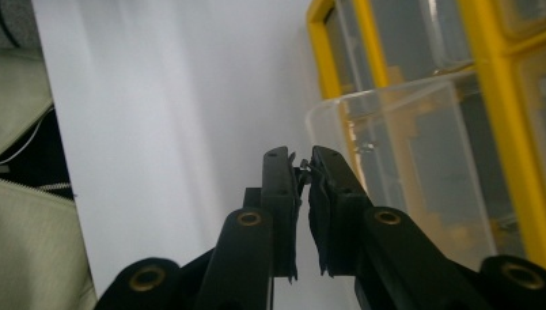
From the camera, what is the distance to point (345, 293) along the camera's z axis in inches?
13.14

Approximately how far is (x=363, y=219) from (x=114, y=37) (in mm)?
347

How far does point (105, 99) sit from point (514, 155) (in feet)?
1.144

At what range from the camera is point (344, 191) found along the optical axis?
0.271 ft

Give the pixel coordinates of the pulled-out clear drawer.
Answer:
(406, 173)

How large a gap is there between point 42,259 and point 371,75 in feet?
1.213

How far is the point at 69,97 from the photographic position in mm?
310

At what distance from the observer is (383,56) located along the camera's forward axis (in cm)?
23.0

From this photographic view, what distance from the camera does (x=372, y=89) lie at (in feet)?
0.802

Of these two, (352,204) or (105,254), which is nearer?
(352,204)

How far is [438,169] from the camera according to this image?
19.5 cm

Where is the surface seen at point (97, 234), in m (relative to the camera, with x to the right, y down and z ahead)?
(-0.181, 0.082, 0.304)

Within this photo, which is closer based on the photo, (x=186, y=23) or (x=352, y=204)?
(x=352, y=204)

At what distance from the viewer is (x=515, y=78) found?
13.7 centimetres

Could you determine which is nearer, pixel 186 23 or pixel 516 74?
pixel 516 74

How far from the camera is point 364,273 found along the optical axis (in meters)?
0.076

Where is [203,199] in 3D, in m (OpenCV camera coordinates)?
(-0.076, 0.048, 0.321)

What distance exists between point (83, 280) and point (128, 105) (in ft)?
0.651
